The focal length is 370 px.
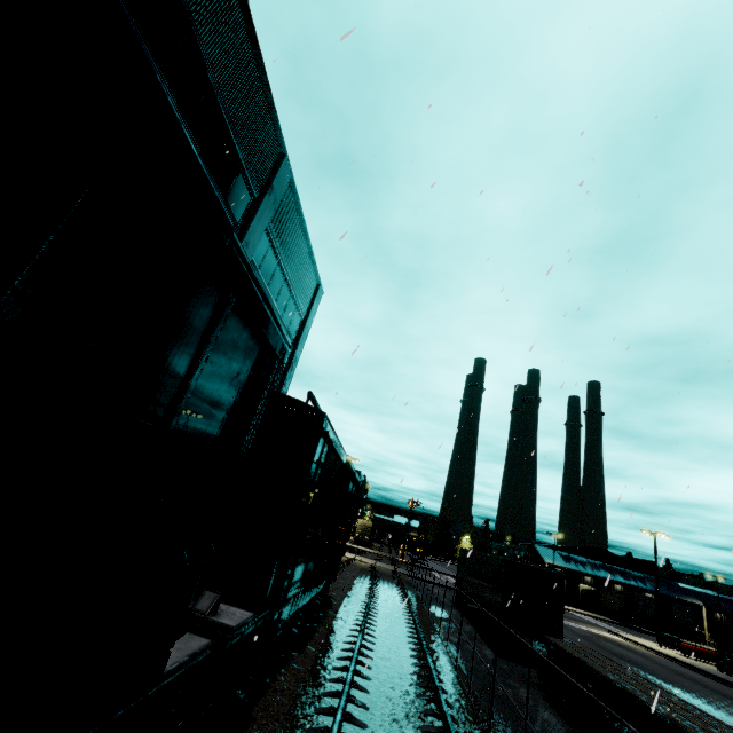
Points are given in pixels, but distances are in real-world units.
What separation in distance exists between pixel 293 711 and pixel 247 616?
8.63 ft

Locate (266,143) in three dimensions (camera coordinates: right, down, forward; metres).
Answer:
(-3.49, -7.76, 12.77)

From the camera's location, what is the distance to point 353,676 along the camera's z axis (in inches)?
330

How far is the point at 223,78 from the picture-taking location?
999 cm

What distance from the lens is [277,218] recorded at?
14742 mm

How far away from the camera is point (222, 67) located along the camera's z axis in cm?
986

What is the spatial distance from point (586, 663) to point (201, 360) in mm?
14315

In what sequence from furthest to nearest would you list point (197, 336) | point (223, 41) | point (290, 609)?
point (223, 41), point (290, 609), point (197, 336)

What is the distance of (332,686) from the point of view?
305 inches

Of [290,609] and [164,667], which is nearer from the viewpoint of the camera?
[164,667]

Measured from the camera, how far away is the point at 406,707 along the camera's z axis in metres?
7.77

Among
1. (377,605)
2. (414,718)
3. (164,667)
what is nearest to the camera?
(164,667)

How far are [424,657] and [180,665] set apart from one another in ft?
33.4

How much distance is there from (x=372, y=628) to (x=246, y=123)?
57.4 ft

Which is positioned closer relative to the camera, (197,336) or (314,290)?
(197,336)

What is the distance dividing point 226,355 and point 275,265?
13419 mm

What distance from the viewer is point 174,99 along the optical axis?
8523mm

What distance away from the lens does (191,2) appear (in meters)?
8.43

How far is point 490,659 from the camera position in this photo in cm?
1534

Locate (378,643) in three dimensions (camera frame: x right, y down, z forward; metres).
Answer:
(0.38, 8.78, 11.63)

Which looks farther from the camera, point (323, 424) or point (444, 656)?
point (444, 656)

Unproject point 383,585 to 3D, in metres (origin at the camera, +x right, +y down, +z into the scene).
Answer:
(1.09, 14.43, 24.11)

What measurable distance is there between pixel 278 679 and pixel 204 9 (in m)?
15.2
